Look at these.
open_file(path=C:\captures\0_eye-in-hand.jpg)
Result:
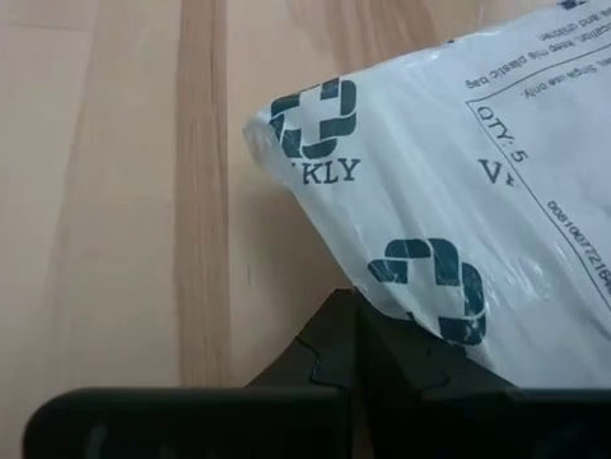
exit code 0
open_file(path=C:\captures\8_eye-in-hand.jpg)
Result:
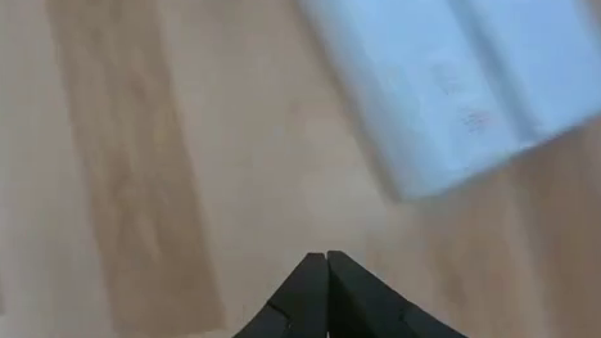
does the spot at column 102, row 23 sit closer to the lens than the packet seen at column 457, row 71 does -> no
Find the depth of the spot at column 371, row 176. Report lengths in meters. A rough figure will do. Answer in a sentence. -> Its depth is about 0.18m.
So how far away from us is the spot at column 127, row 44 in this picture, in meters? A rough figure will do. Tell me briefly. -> Depth: 0.18m.
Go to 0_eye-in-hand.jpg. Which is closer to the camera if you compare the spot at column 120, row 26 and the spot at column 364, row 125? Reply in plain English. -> The spot at column 364, row 125, by the look of it.
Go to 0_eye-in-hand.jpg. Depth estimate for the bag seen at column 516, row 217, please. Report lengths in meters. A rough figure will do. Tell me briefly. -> Roughly 0.08m.
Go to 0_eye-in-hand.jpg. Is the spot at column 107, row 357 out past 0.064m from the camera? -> yes
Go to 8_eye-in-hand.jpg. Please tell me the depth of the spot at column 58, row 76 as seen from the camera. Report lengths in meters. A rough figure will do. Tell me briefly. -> 0.18m or so.
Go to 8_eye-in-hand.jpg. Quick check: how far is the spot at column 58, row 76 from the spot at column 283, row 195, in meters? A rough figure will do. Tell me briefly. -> About 0.11m.
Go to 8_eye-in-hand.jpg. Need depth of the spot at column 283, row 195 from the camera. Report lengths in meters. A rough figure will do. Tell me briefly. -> 0.18m from the camera.
